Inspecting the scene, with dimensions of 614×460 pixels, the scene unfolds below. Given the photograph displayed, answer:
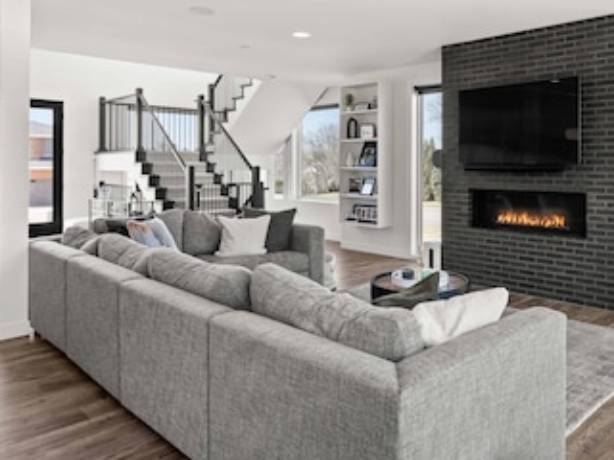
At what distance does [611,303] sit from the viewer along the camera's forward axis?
445cm

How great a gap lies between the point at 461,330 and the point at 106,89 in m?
9.19

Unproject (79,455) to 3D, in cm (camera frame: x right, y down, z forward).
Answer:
(-94, 96, 273)

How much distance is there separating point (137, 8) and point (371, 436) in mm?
4160

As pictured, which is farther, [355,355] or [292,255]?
[292,255]

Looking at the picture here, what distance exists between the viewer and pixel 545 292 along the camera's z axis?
4.96 meters

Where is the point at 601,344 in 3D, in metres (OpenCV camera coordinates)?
(2.04, 0.79, 3.64)

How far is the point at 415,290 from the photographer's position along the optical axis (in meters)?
2.54

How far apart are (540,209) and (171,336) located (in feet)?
12.5

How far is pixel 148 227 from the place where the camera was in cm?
479

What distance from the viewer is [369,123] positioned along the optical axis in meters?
7.58

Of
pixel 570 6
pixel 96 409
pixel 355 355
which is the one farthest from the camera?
pixel 570 6

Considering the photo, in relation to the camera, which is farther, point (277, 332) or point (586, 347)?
point (586, 347)

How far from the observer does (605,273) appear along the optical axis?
4479 mm

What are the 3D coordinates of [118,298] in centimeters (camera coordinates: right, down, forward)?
(-91, 32, 304)

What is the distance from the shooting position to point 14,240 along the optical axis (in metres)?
4.38

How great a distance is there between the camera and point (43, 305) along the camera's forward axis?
418 cm

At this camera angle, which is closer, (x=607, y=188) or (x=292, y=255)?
(x=607, y=188)

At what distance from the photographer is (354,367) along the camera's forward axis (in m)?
1.68

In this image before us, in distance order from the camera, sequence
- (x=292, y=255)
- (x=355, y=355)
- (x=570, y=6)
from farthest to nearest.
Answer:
1. (x=292, y=255)
2. (x=570, y=6)
3. (x=355, y=355)

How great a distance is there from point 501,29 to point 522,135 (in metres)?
1.02

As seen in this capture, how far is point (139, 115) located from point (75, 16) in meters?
4.21

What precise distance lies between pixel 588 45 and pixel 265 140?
6.07 m
